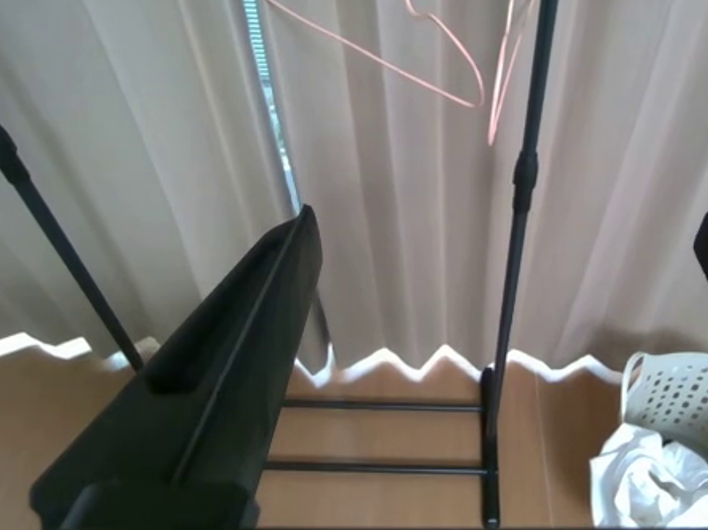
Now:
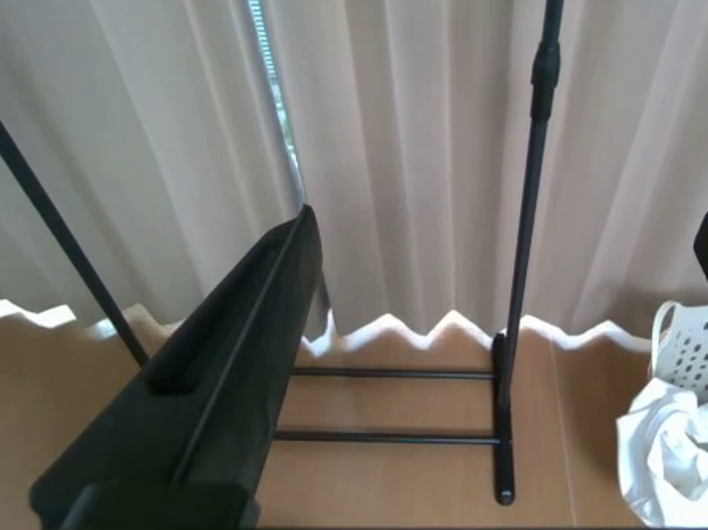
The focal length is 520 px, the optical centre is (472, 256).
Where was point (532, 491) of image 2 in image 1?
[516, 519]
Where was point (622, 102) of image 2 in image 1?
[598, 174]
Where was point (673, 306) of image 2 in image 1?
[642, 356]
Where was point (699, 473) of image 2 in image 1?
[660, 511]
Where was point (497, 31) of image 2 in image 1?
[485, 116]
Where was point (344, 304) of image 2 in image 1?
[342, 336]
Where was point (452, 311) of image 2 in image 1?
[444, 345]
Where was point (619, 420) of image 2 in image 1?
[592, 461]
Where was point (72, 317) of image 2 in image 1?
[86, 349]
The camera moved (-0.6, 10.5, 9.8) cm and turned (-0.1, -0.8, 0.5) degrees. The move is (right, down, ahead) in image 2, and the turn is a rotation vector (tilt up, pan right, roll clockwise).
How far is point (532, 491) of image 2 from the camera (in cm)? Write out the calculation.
Same point in image 1: (516, 519)
Lens distortion: small
With the camera's turn undone = (516, 519) rotated by (0.1, 0.8, -0.5) degrees = (526, 518)
Parallax in y = 518 - 491 = 27 px
Pixels from centre = 518 - 256 = 262 px
Depth = (focal length * move down - pixels from centre * move ahead) / parallax = (520 * 10.5 - 262 * 9.8) / 27 = (5460 - 2567.6) / 27 = 2892.4 / 27 = 107.1 cm
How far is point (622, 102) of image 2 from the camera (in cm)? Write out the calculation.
Same point in image 1: (598, 174)
Lens distortion: small
With the camera's turn undone = (598, 174) rotated by (0.1, 0.8, -0.5) degrees = (605, 172)
Parallax in y = 172 - 102 = 70 px
Pixels from centre = 172 - 256 = -84 px
Depth = (focal length * move down - pixels from centre * move ahead) / parallax = (520 * 10.5 - (-84) * 9.8) / 70 = (5460 - (-823.2)) / 70 = 6283.2 / 70 = 89.8 cm
